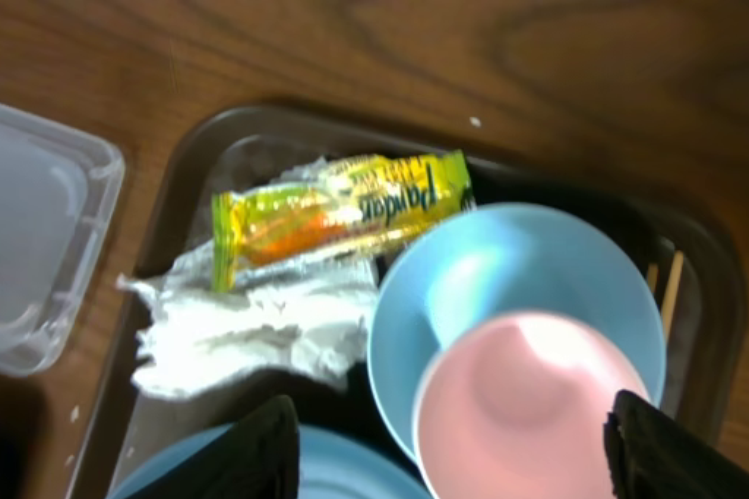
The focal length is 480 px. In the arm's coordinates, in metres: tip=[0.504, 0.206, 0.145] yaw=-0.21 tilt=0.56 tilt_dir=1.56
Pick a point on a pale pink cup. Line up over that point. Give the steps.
Pale pink cup: at (496, 467)
Spot straight below the gripper: (471, 385)
Error right in the image ≈ 0.008 m
Error up in the image ≈ -0.029 m
Image right, in the arm's axes = (cos(yaw), sin(yaw)) = (cos(-0.21), sin(-0.21)) = (0.978, -0.208)
Image up, in the arm's axes = (-sin(yaw), cos(yaw)) = (0.208, 0.978)
Move = error right × image right + error up × image up = 0.008 × (0.978, -0.208) + (-0.029) × (0.208, 0.978) = (0.002, -0.030) m
Target = tip + move = (0.504, 0.206) + (0.002, -0.030) = (0.506, 0.176) m
Length of the move = √(0.002² + (-0.030)²) = 0.030 m
Lined up to begin with (within 0.02 m)? 0.030 ≥ 0.02, so no
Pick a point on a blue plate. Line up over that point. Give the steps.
Blue plate: at (359, 490)
Spot straight below the gripper: (471, 385)
Error right in the image ≈ -0.061 m
Error up in the image ≈ -0.062 m
Image right, in the arm's axes = (cos(yaw), sin(yaw)) = (cos(-0.21), sin(-0.21)) = (0.978, -0.208)
Image up, in the arm's axes = (-sin(yaw), cos(yaw)) = (0.208, 0.978)
Move = error right × image right + error up × image up = -0.061 × (0.978, -0.208) + (-0.062) × (0.208, 0.978) = (-0.073, -0.048) m
Target = tip + move = (0.504, 0.206) + (-0.073, -0.048) = (0.431, 0.158) m
Length of the move = √((-0.073)² + (-0.048)²) = 0.087 m
Lined up to begin with (within 0.02 m)? 0.087 ≥ 0.02, so no
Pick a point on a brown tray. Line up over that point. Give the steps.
Brown tray: at (259, 139)
Spot straight below the gripper: (471, 385)
Error right in the image ≈ -0.124 m
Error up in the image ≈ 0.122 m
Image right, in the arm's axes = (cos(yaw), sin(yaw)) = (cos(-0.21), sin(-0.21)) = (0.978, -0.208)
Image up, in the arm's axes = (-sin(yaw), cos(yaw)) = (0.208, 0.978)
Move = error right × image right + error up × image up = -0.124 × (0.978, -0.208) + 0.122 × (0.208, 0.978) = (-0.096, 0.145) m
Target = tip + move = (0.504, 0.206) + (-0.096, 0.145) = (0.408, 0.351) m
Length of the move = √((-0.096)² + 0.145²) = 0.174 m
Lined up to begin with (within 0.02 m)? 0.174 ≥ 0.02, so no
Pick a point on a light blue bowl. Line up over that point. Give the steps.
Light blue bowl: at (515, 256)
Spot straight below the gripper: (471, 385)
Error right in the image ≈ 0.016 m
Error up in the image ≈ 0.054 m
Image right, in the arm's axes = (cos(yaw), sin(yaw)) = (cos(-0.21), sin(-0.21)) = (0.978, -0.208)
Image up, in the arm's axes = (-sin(yaw), cos(yaw)) = (0.208, 0.978)
Move = error right × image right + error up × image up = 0.016 × (0.978, -0.208) + 0.054 × (0.208, 0.978) = (0.027, 0.049) m
Target = tip + move = (0.504, 0.206) + (0.027, 0.049) = (0.531, 0.255) m
Length of the move = √(0.027² + 0.049²) = 0.056 m
Lined up to begin with (within 0.02 m)? 0.056 ≥ 0.02, so no
